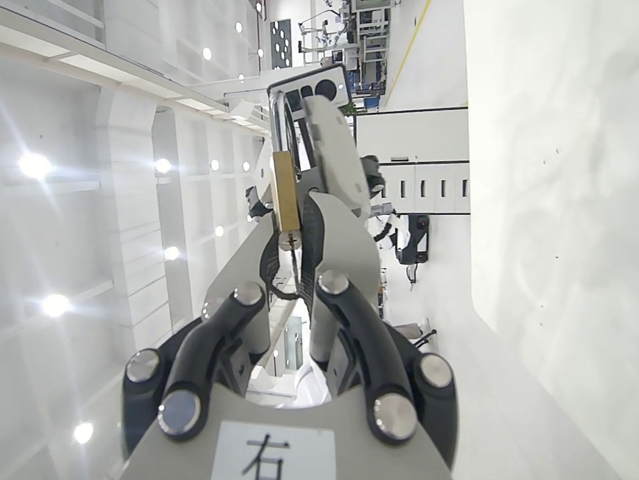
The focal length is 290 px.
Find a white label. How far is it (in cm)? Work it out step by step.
Pixel: (258, 460)
Edges: (214, 457), (335, 468)
Apparent size = sqrt((335 - 214)**2 + (468 - 457)**2) = 121 px
Real size ~ 2.2 cm
Distance = focal length * real size / apparent size = 290 * 2.2 / 121 = 5.3 cm
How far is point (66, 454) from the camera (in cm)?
296.4
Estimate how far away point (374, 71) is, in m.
5.709
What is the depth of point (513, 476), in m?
1.623
